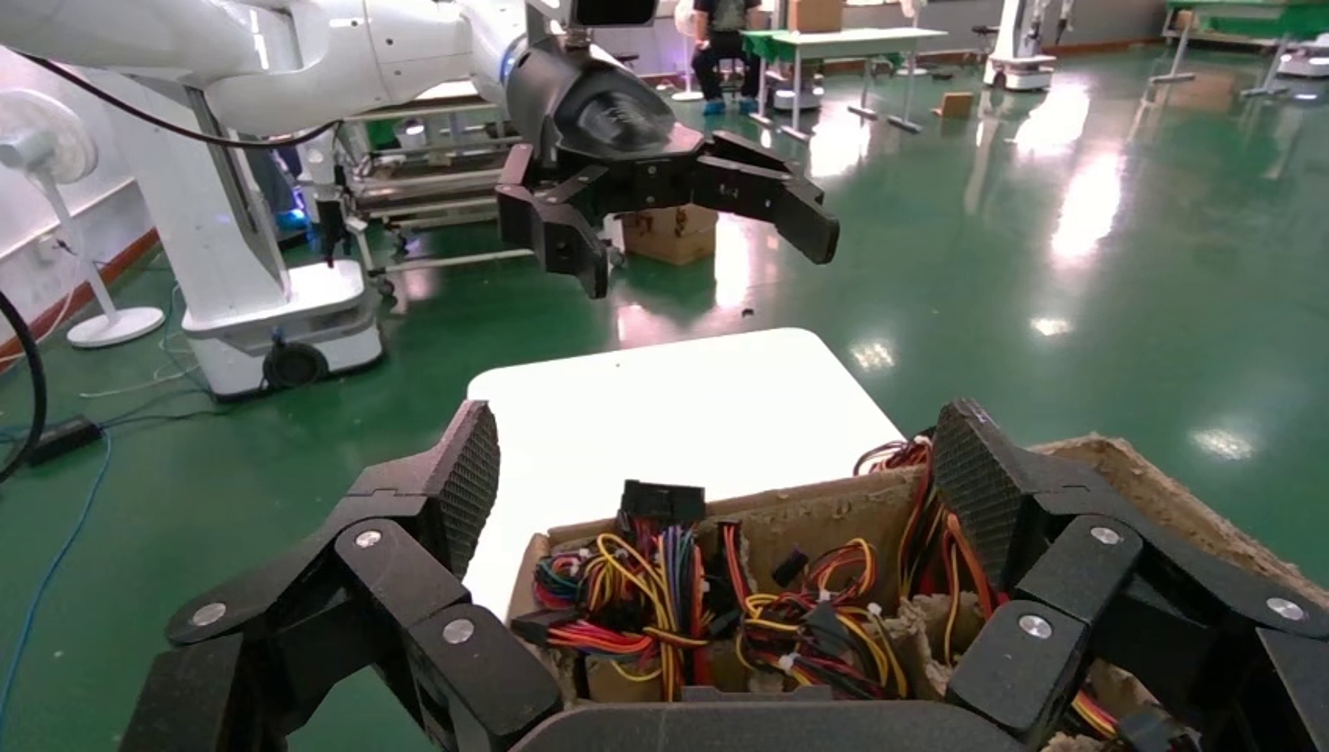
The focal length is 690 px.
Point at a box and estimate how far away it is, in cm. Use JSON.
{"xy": [666, 234], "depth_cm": 287.1}
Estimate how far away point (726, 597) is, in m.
0.36
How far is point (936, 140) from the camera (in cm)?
424.4
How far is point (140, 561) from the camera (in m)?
1.64
